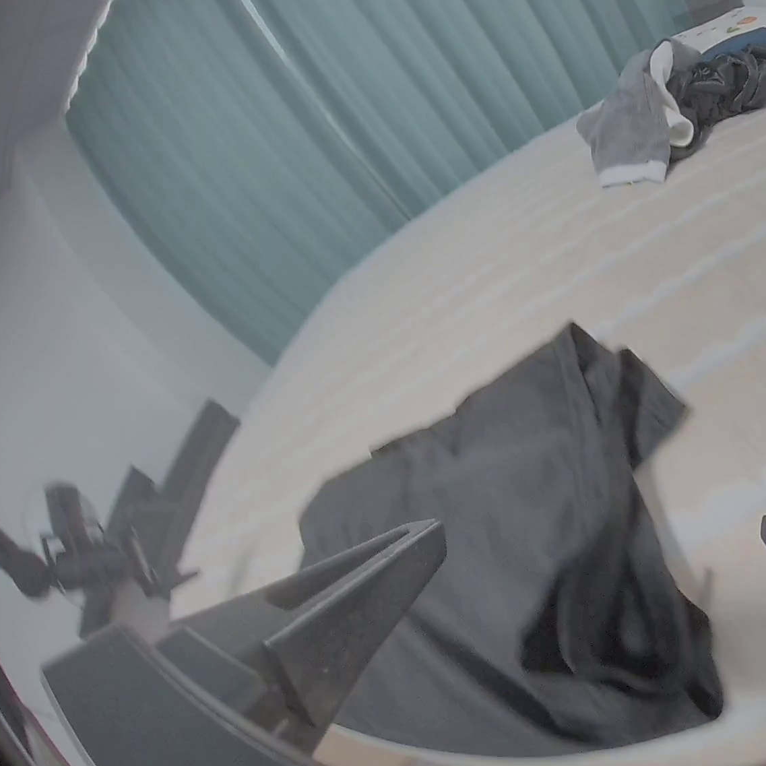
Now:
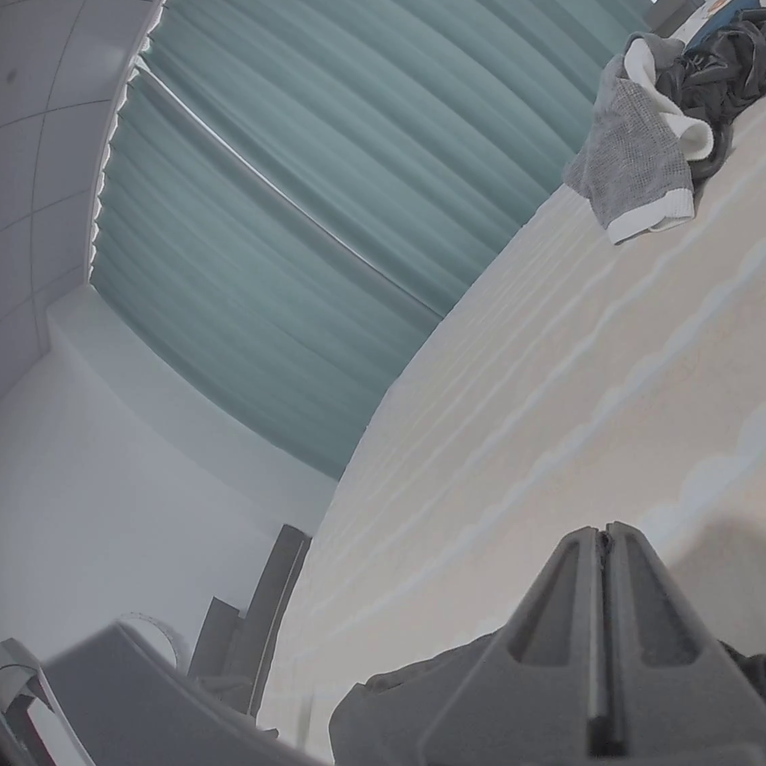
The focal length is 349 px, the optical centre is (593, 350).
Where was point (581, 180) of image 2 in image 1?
[590, 132]
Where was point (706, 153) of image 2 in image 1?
[685, 143]
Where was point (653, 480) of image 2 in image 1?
[604, 308]
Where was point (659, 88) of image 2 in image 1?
[669, 86]
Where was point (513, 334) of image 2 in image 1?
[505, 234]
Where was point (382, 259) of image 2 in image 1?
[366, 148]
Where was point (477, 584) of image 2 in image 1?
[470, 374]
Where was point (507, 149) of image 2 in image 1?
[517, 75]
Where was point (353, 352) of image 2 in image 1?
[313, 234]
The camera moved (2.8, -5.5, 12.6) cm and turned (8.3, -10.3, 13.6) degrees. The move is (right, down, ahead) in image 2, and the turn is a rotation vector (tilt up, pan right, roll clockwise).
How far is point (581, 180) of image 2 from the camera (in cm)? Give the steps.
Match in image 1: (590, 132)
Lens distortion: too large to triangulate
Depth by eye: about 35.8 cm
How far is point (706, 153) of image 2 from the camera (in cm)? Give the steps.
Match in image 1: (685, 143)
Lens distortion: too large to triangulate
Depth by eye: about 26.6 cm
